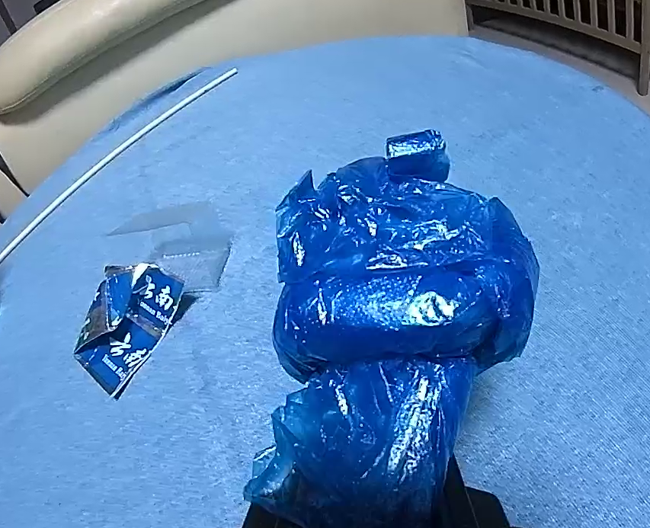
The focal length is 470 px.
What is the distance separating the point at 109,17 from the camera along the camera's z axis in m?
0.604

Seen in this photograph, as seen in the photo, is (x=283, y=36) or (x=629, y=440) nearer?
(x=629, y=440)

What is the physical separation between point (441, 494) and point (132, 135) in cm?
67.1

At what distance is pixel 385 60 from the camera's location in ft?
1.773

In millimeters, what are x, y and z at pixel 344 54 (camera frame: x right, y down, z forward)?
(22, -291, 602)

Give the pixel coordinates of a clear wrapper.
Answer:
(187,238)

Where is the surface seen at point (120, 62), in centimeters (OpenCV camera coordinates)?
(-34.1, -34.4, 67.6)

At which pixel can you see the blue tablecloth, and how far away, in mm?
(599, 238), 238 mm

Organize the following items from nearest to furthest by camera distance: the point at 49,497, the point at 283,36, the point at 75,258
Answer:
the point at 49,497 → the point at 75,258 → the point at 283,36

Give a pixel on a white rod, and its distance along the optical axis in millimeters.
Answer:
(104,162), 591 millimeters

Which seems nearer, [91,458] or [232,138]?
[91,458]

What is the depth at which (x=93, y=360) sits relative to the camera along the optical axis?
0.279 m

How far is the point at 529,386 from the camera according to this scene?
188mm

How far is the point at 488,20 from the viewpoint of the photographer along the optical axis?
7.718 ft

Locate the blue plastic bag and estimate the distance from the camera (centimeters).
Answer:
(397,337), 8.5 centimeters

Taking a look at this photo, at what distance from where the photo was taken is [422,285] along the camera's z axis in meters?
0.086

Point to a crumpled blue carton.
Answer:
(130, 318)

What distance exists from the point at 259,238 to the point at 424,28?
0.678 m

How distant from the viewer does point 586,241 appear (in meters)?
0.239

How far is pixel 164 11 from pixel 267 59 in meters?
0.192

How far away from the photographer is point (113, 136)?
2.158ft

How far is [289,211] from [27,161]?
804 millimetres
